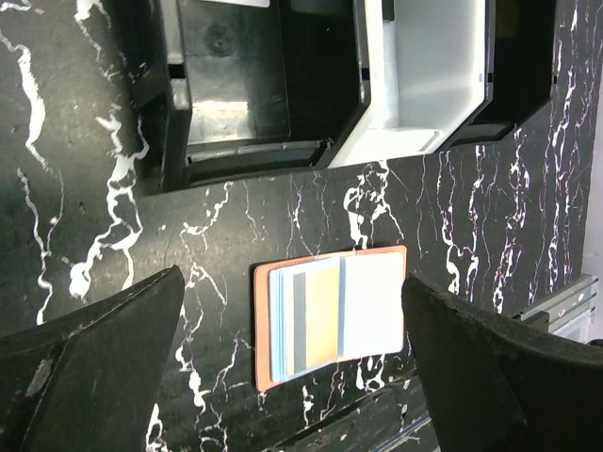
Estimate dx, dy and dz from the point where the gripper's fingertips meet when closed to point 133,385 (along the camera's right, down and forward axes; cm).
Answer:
(-4.4, 2.6, -4.5)

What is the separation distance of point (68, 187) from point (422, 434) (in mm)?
453

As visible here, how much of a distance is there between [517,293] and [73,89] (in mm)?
574

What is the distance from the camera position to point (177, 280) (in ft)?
0.47

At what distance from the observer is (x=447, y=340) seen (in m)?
0.10

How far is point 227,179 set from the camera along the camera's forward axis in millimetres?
234

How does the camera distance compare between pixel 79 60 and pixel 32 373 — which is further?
pixel 79 60

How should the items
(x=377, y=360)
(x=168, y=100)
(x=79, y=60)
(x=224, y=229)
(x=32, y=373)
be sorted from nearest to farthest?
1. (x=32, y=373)
2. (x=168, y=100)
3. (x=79, y=60)
4. (x=224, y=229)
5. (x=377, y=360)

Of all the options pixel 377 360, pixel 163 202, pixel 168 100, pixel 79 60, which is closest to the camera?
pixel 168 100

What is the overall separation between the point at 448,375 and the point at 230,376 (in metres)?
0.22

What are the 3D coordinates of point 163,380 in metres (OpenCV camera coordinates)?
(-0.092, 0.107, 0.257)

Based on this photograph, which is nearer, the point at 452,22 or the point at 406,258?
the point at 452,22

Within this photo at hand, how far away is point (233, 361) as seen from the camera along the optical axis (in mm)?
285

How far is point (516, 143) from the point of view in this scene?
1.537 ft

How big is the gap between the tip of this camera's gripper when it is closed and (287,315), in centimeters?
15.3

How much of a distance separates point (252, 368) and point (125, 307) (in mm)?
218

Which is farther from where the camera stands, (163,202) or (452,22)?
(452,22)

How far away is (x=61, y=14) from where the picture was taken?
0.20 meters

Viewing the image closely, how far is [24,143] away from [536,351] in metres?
0.24

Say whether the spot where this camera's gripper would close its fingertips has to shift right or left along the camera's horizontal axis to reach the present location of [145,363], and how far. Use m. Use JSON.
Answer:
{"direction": "left", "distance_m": 0.044}

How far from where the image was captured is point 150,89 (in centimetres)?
18.4

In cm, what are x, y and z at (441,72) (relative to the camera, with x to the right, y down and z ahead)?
(12.0, -12.7, 29.9)

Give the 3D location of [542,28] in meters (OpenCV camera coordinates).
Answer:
(0.227, -0.184, 0.336)

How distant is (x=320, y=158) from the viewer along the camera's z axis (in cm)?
25.4

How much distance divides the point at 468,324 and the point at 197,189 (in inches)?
7.93

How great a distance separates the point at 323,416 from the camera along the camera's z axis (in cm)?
34.8

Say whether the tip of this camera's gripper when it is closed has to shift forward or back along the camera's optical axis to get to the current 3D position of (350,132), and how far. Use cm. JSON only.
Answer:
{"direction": "forward", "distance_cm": 9.1}
